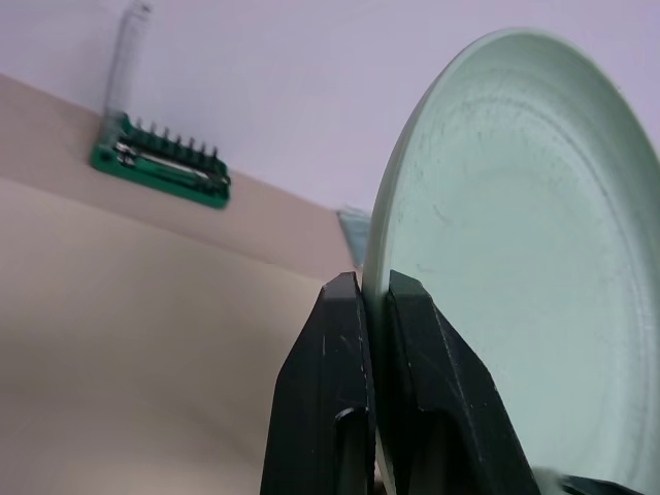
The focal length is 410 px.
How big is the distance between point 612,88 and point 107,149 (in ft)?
1.431

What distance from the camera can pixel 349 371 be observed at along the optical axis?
6.3 cm

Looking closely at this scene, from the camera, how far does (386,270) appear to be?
0.273 ft

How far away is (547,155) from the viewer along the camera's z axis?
16.6 centimetres

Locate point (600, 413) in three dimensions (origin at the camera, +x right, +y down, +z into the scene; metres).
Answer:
(0.115, 0.070, 0.171)

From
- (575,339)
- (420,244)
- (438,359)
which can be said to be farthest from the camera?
(575,339)

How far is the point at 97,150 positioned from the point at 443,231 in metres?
0.416

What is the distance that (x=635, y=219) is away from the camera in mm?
192

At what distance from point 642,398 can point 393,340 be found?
0.578 feet

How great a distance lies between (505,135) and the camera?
150 millimetres

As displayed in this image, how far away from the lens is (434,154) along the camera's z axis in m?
0.127

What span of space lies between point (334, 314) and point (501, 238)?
0.308 ft

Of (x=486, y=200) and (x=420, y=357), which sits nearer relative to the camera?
(x=420, y=357)

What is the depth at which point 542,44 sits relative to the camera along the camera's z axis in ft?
0.473

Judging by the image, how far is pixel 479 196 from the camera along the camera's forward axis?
140 millimetres

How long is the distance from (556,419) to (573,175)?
0.103m

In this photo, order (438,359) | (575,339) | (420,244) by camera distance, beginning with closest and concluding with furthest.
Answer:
1. (438,359)
2. (420,244)
3. (575,339)

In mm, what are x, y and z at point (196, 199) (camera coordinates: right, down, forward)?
(-152, -57, 462)

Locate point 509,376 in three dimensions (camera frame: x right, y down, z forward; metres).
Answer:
(0.062, 0.044, 0.139)

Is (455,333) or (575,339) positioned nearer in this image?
(455,333)

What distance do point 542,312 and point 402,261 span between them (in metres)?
0.075

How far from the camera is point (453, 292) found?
126mm
